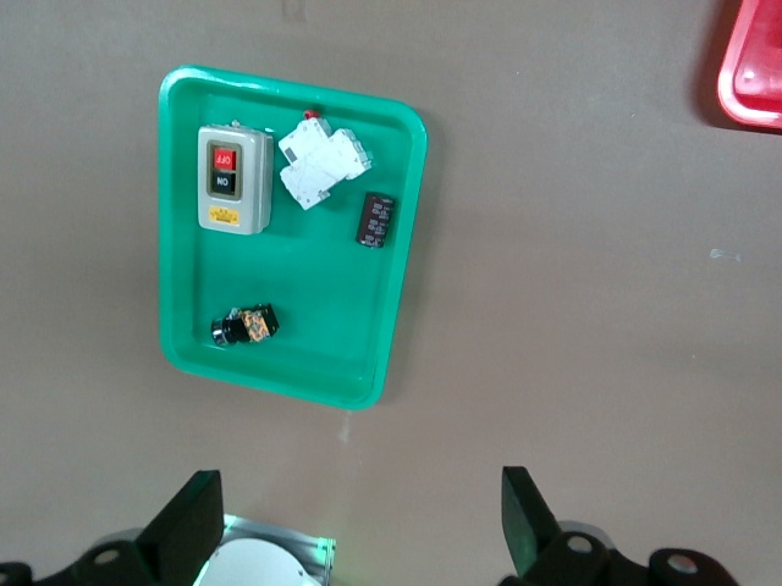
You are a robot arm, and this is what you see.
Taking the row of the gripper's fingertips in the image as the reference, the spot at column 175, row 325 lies above it.
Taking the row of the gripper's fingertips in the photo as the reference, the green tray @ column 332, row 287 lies above it.
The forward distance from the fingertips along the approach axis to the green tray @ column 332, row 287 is 36.4cm.
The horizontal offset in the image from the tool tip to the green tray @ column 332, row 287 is 5.9cm left.
